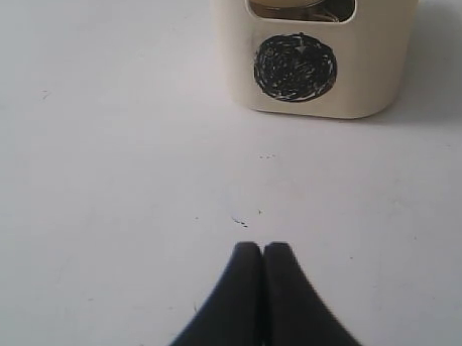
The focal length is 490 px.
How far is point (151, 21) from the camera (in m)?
0.600
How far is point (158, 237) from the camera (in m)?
0.328
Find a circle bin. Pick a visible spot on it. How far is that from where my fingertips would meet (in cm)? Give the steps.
Where the fingertips would meet: pixel (262, 278), depth ≈ 12.0 cm
Circle bin: pixel (332, 70), depth ≈ 38.5 cm
Forward = object depth - fingertip depth = 38.5 - 12.0 = 26.5 cm
Right of the fingertips ≈ 5.8 cm
Down from the fingertips ≈ -9.1 cm
Straight-line distance = √(forward² + right² + down²) = √(26.5² + 5.8² + (-9.1)²) = 28.6 cm
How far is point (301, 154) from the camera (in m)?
0.389
